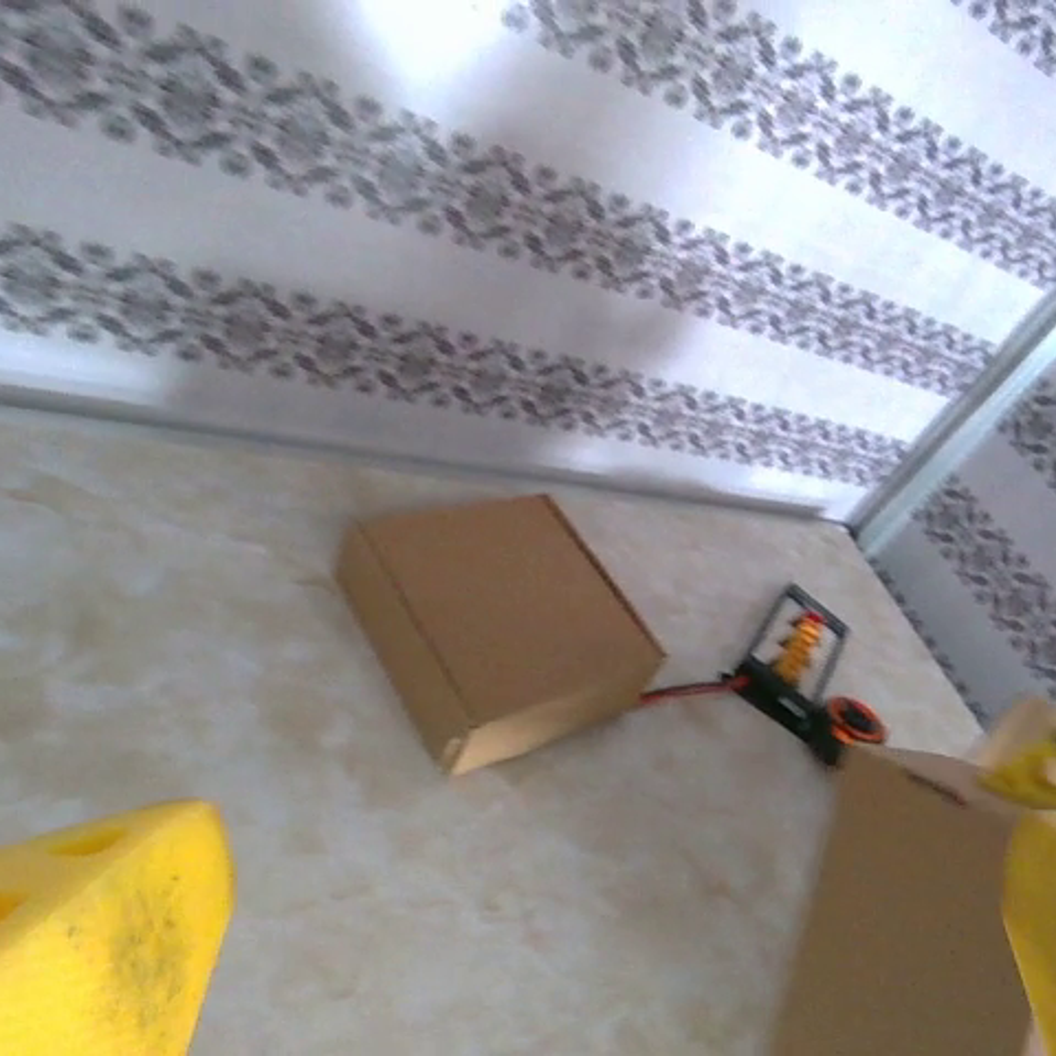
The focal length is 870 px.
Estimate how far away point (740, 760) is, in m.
0.61
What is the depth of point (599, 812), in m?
0.52
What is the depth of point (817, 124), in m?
0.61
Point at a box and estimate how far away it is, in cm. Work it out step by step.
Location: (504, 636)
Endpoints: (441, 509), (563, 733)
Span in the image = sqrt((563 - 441)^2 + (733 - 509)^2) = 255 px
True span: about 16.1 cm
Distance from the camera = focal length * true span / span in the image = 870 * 16.1 / 255 = 54.9 cm
